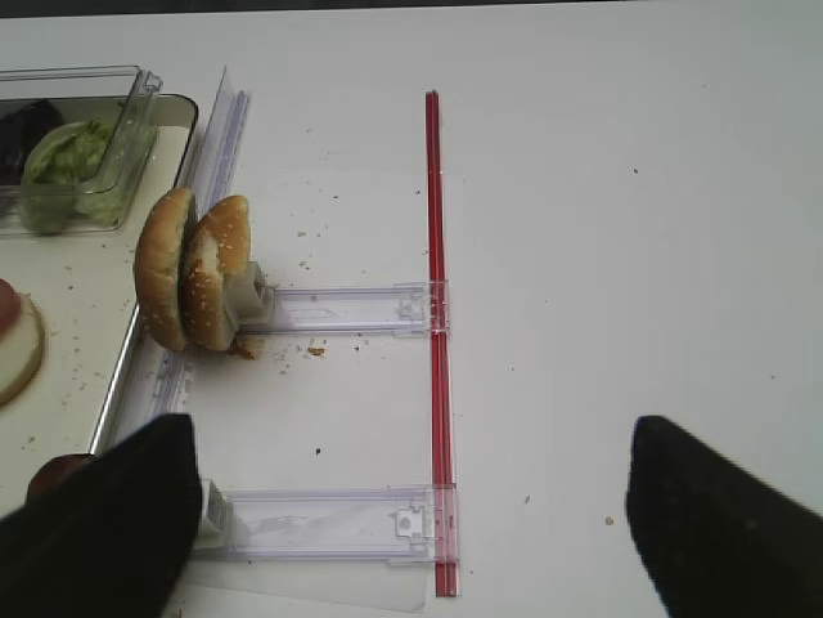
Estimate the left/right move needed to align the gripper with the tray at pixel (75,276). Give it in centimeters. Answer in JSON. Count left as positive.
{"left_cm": 23}
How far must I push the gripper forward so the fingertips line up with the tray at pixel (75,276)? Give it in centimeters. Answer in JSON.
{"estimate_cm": 31}
